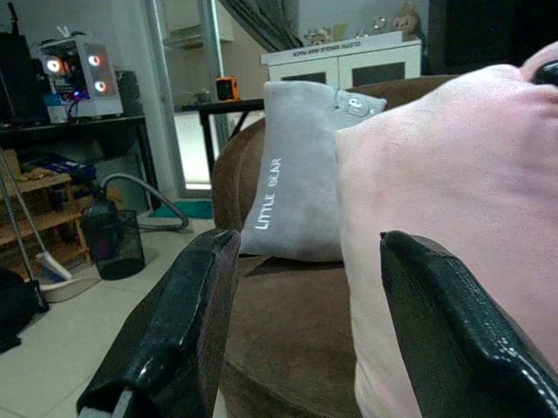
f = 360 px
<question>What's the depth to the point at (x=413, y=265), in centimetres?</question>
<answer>Approximately 8.0 cm.</answer>
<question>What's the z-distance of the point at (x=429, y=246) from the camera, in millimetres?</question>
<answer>Somewhere near 85 mm.</answer>
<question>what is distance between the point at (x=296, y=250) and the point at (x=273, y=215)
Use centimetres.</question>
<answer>The distance is about 7.3 cm.</answer>
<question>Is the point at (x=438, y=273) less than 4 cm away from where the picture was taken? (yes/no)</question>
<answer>no</answer>
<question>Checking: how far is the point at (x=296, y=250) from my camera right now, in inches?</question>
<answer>Maybe 24.2 in.</answer>
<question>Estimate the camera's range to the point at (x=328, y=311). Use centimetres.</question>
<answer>51.0 cm.</answer>
